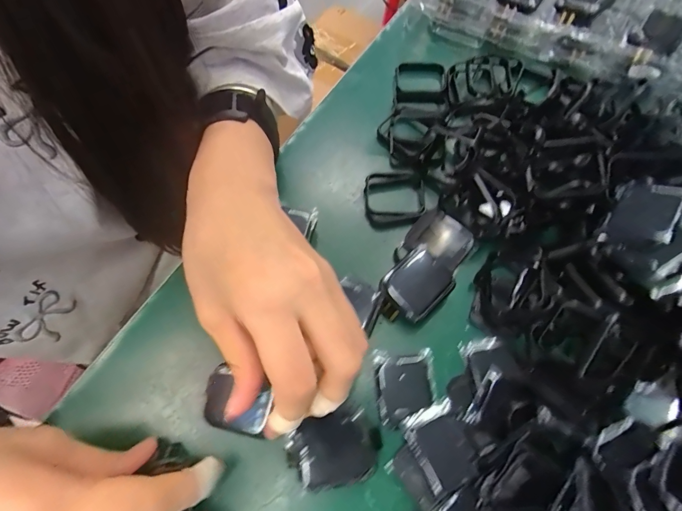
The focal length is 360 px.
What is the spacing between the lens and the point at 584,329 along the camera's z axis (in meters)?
0.213

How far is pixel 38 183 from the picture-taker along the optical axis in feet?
0.630

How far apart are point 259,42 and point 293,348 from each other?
0.218 m

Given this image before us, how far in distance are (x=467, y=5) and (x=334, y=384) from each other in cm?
35.2

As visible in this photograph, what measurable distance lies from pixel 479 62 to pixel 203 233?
0.279 metres

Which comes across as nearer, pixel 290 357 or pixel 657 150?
pixel 290 357

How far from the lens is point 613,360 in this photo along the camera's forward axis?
21.9 centimetres

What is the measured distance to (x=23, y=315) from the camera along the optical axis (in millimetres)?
244

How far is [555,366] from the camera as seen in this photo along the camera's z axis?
22.1 centimetres

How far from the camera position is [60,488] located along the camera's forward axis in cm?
14.0

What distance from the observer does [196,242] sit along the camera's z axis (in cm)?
18.2

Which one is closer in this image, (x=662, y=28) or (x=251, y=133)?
(x=251, y=133)

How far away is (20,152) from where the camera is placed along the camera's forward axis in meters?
0.180

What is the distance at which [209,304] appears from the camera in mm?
176

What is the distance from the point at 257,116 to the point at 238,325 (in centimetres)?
14.1

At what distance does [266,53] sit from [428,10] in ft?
0.568

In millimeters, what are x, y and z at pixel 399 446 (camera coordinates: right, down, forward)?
(33, 110, 209)

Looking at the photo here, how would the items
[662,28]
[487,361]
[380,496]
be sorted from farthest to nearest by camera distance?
[662,28]
[487,361]
[380,496]

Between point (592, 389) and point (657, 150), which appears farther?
point (657, 150)

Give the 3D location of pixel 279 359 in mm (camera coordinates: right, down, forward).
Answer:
(-26, 44, 153)

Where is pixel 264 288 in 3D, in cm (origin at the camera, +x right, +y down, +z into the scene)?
(-3.3, 1.4, 15.7)

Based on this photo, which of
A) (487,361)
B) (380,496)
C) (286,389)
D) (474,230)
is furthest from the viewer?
(474,230)

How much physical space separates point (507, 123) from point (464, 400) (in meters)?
0.192
